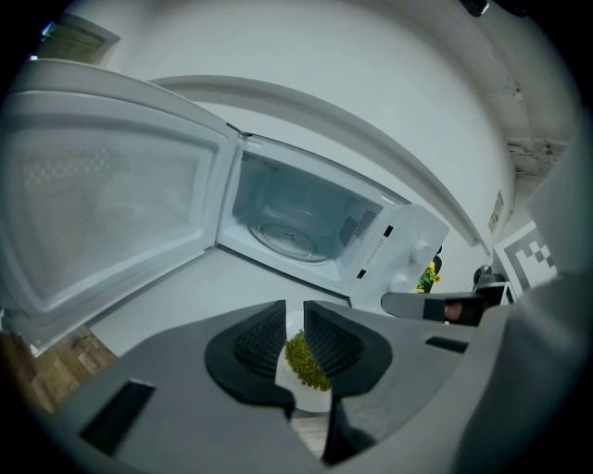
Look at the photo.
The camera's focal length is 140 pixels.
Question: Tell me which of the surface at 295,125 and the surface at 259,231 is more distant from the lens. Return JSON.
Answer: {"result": "surface at 295,125"}

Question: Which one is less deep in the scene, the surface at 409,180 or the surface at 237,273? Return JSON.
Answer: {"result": "surface at 237,273"}

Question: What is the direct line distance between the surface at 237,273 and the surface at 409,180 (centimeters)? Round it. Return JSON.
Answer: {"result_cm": 133}

